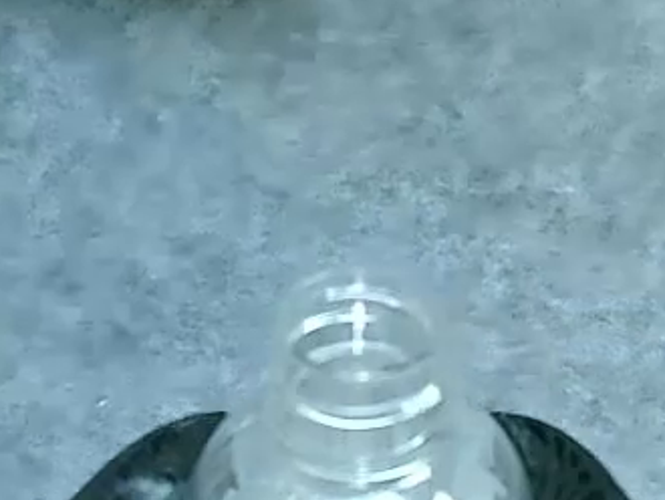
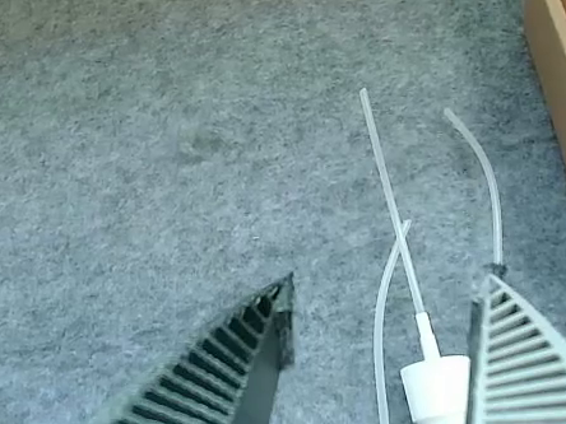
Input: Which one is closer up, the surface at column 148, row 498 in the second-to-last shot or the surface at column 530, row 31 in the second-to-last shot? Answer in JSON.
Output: {"result": "surface at column 148, row 498 in the second-to-last shot"}
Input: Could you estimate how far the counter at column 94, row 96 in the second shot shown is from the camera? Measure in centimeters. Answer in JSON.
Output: {"result_cm": 29.8}
